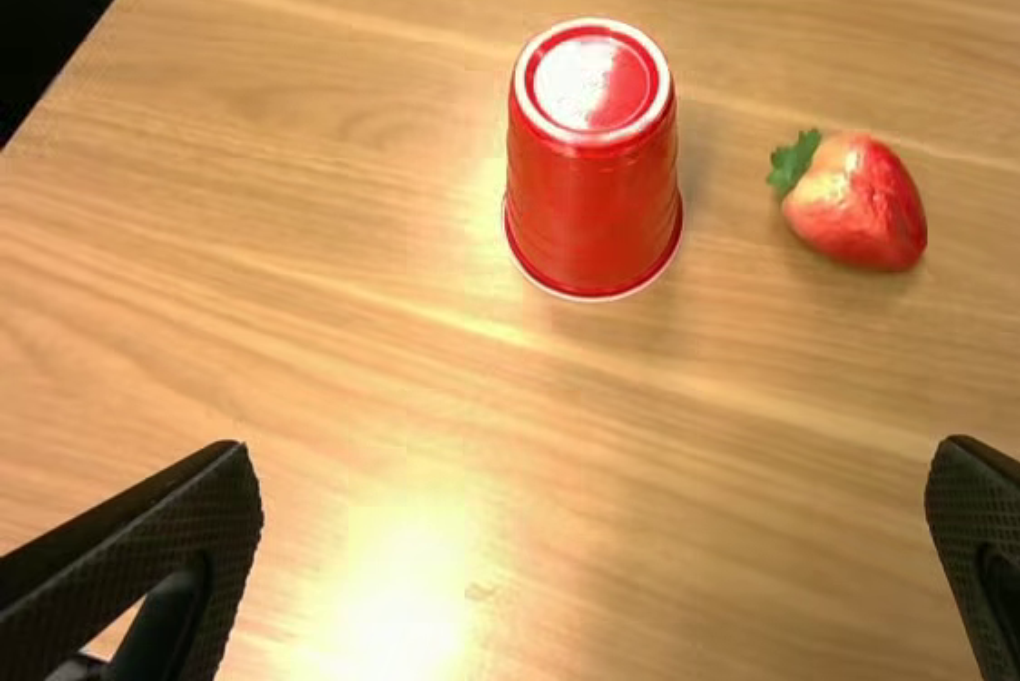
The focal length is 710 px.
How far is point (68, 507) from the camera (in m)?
0.309
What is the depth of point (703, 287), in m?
0.354
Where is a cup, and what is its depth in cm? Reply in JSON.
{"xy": [590, 198], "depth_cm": 28.3}
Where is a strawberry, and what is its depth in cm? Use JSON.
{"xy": [848, 195], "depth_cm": 32.2}
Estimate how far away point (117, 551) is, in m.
0.063
